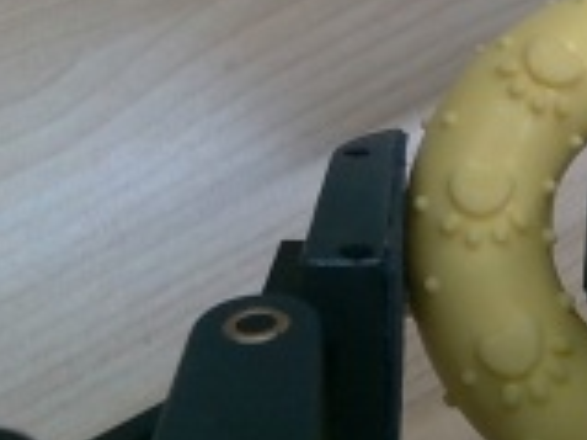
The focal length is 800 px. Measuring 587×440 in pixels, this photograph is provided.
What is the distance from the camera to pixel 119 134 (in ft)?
0.703

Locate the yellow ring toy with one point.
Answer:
(481, 223)

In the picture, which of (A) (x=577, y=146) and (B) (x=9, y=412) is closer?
(A) (x=577, y=146)

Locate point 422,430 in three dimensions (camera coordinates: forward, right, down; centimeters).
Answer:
(18.7, 3.0, 4.8)

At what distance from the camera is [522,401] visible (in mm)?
91

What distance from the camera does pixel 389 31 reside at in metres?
0.215

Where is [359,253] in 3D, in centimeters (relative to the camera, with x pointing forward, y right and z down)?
(8.1, 0.7, 0.3)

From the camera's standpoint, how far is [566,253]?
0.196 metres

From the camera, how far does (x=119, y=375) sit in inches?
7.81

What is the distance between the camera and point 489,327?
0.300ft

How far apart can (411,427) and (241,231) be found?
0.205ft

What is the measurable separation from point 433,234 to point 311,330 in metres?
0.028

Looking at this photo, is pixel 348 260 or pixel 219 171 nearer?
pixel 348 260

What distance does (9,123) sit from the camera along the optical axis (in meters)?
0.218

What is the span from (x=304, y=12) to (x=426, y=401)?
4.22 inches

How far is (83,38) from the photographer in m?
0.223

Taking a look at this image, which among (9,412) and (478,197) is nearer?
(478,197)
